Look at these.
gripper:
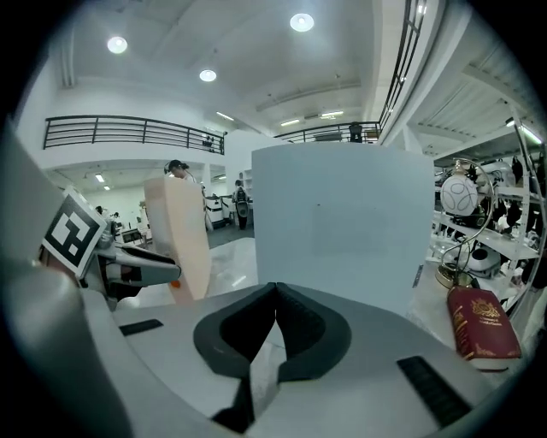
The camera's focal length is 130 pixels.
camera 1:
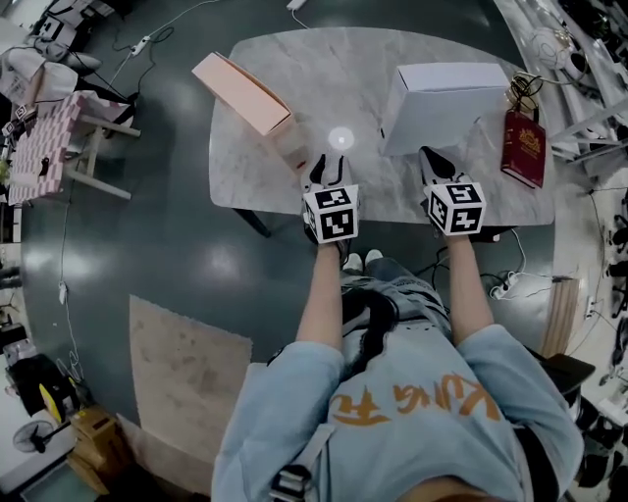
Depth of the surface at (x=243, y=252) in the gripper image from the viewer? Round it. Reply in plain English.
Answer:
Depth: 0.6 meters.
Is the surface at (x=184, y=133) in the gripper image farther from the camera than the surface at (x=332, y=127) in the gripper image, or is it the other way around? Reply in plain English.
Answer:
The surface at (x=332, y=127) in the gripper image is more distant.
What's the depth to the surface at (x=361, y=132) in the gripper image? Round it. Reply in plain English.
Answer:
Close to 3.7 meters.
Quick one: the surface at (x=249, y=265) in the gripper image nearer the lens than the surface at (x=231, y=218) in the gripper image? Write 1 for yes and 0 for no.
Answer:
1
